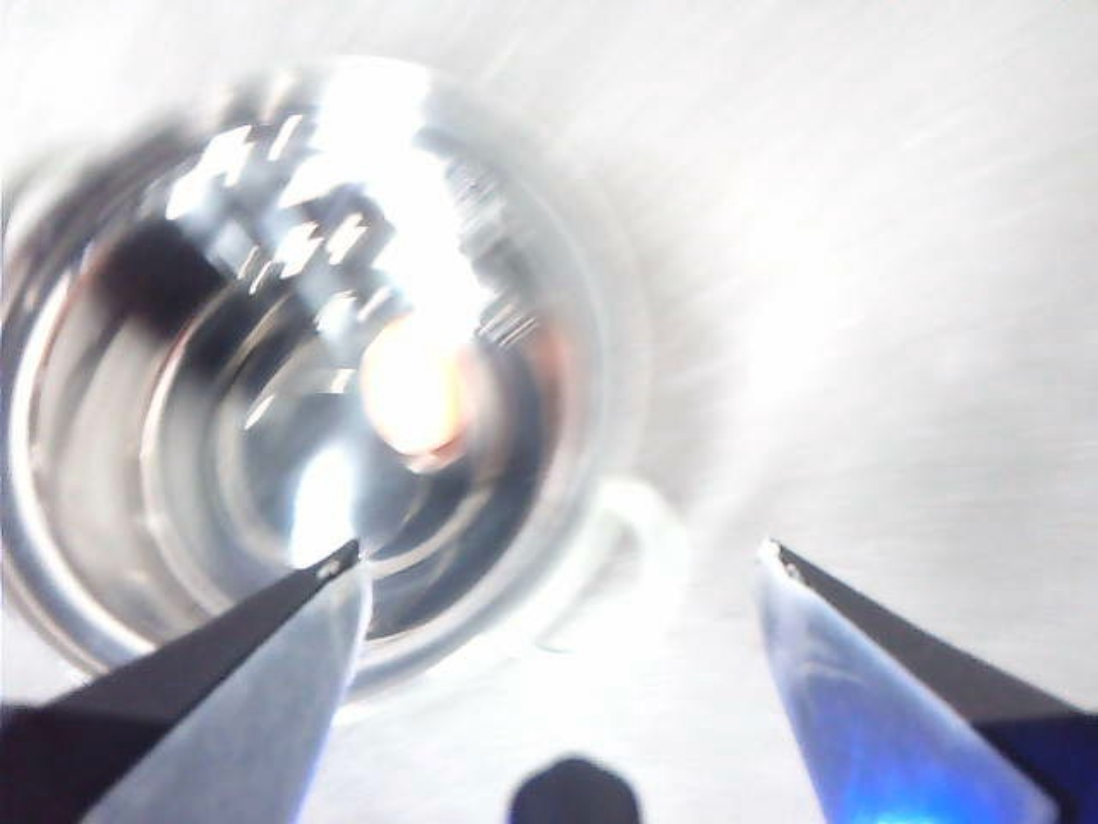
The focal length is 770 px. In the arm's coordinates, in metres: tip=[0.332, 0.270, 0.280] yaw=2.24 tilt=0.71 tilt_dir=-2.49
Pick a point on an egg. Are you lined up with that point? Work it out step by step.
Egg: pixel (421, 392)
Spot straight below the gripper: (550, 618)
Gap right in the image ≈ -0.066 m
Gap up in the image ≈ 0.116 m
Image right, in the arm's axes = (cos(yaw), sin(yaw)) = (cos(2.24), sin(2.24)) = (-0.620, 0.784)
Image up, in the arm's axes = (-sin(yaw), cos(yaw)) = (-0.784, -0.620)
Move = gap right × image right + gap up × image up = -0.066 × (-0.620, 0.784) + 0.116 × (-0.784, -0.620) = (-0.050, -0.124) m
Target = tip + move = (0.332, 0.270) + (-0.050, -0.124) = (0.282, 0.146) m
Distance to move = √((-0.050)² + (-0.124)²) = 0.134 m
Lined up (within 0.02 m)? 0.134 ≥ 0.02, so no
